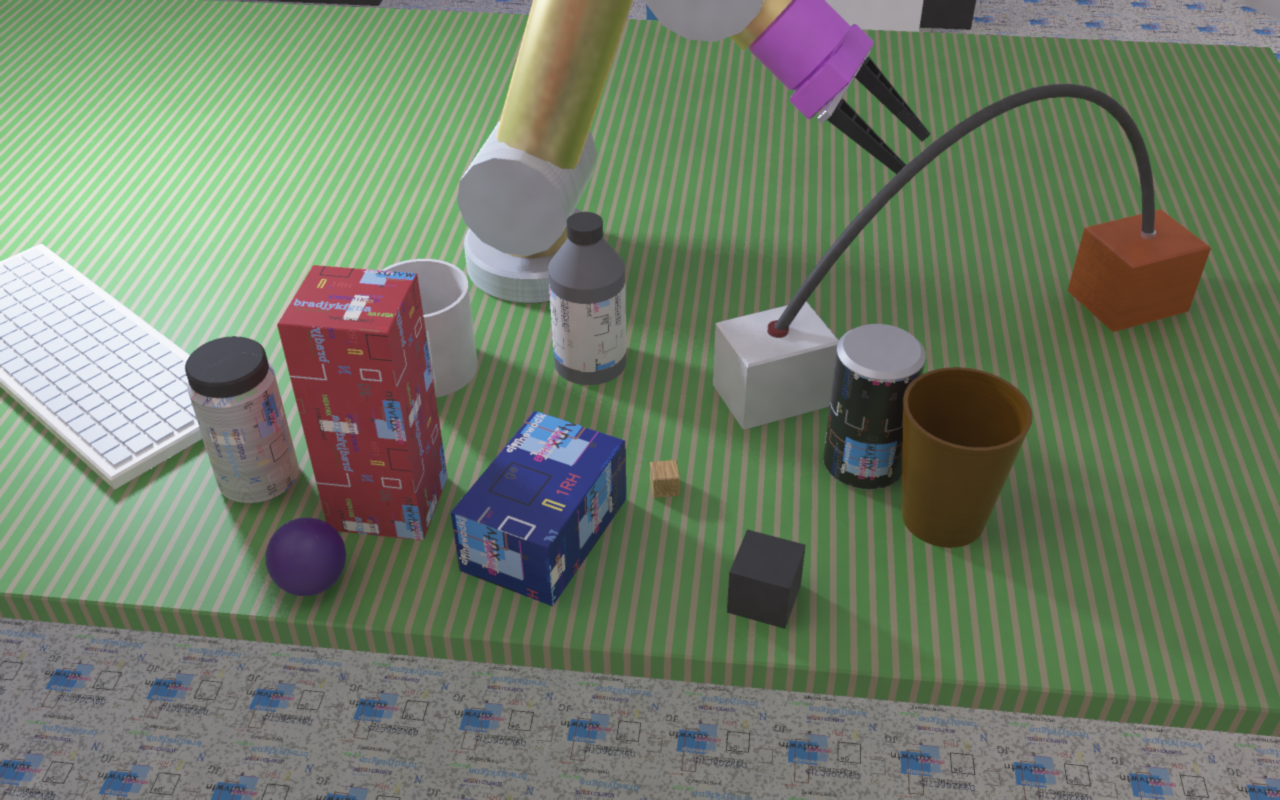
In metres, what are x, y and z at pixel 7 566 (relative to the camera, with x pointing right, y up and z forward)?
(-0.475, -0.125, 0.930)

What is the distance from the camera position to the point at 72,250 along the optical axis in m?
1.25

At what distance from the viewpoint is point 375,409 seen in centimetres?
86.3

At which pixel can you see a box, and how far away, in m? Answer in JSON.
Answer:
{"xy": [366, 399], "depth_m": 0.858}

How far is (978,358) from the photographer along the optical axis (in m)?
1.11

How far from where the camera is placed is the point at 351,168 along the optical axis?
4.492ft

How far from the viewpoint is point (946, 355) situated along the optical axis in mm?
1115

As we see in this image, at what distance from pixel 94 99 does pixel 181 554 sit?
799 mm

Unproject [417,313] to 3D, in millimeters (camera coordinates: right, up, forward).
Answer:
(-158, 61, 877)

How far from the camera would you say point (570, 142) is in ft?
3.59

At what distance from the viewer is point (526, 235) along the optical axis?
1.14m

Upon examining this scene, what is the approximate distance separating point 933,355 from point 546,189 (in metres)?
0.38

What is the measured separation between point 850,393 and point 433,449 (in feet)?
1.05

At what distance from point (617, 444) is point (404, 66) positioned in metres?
0.82

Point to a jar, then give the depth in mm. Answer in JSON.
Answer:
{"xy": [241, 419], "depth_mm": 917}

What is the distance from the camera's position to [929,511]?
917mm

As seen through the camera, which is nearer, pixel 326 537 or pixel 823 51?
pixel 326 537

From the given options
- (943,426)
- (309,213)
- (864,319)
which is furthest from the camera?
(309,213)
